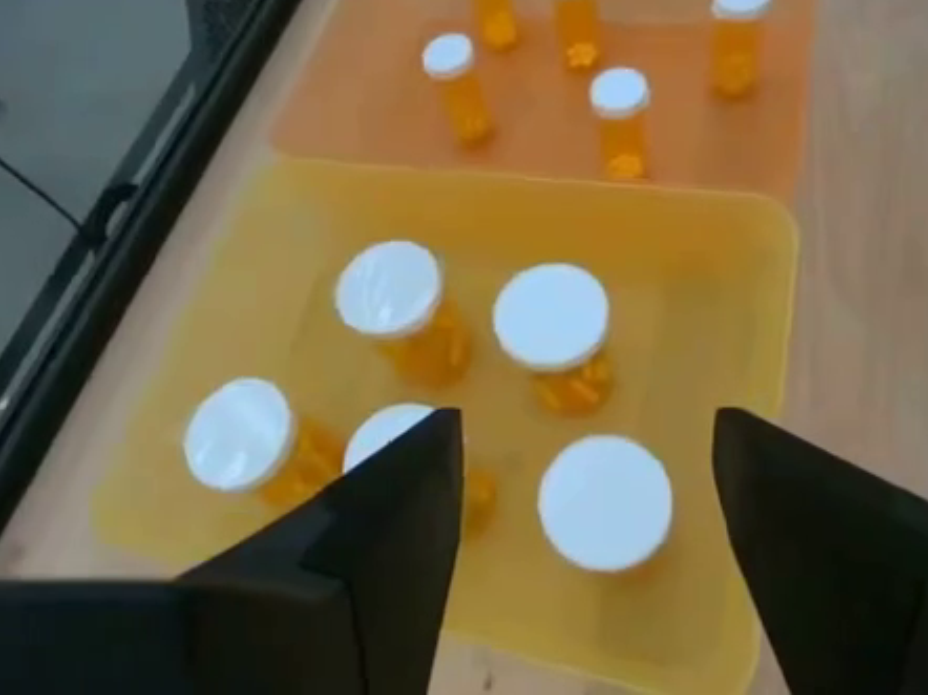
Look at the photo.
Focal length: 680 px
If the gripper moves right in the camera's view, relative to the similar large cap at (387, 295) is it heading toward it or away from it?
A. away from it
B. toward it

A. away from it

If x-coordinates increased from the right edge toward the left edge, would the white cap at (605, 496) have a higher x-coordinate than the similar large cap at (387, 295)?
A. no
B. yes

A. no

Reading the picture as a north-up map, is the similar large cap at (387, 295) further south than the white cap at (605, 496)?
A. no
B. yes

A. no

